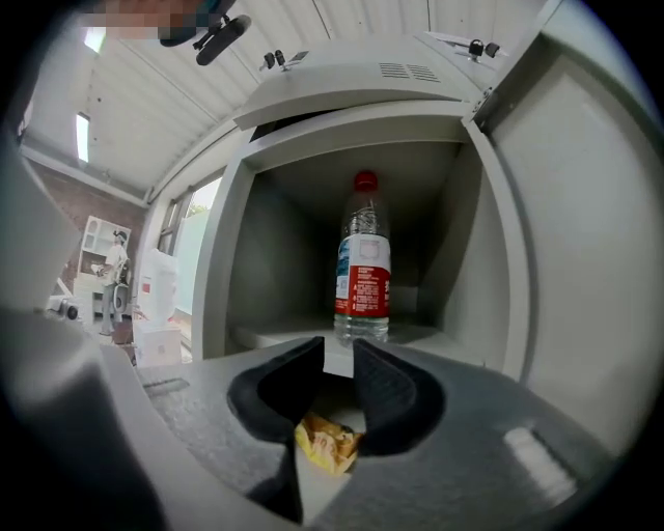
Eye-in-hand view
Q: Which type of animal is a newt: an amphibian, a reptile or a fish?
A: An amphibian
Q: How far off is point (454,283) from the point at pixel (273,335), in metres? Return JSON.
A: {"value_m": 0.252}
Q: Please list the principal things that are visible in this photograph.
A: The photograph shows a plastic bottle with a red cap, an open grey locker, a black-tipped gripper, a crumpled yellow item, a window, ceiling lights and a person in the background.
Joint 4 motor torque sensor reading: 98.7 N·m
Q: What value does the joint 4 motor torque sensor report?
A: The joint 4 motor torque sensor reports 98.7 N·m.
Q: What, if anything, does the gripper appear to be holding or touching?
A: Possibly a crumpled yellow item between its tips
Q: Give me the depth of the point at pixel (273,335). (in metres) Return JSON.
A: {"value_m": 0.176}
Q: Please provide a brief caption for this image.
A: Gripper facing a bottle in an open locker
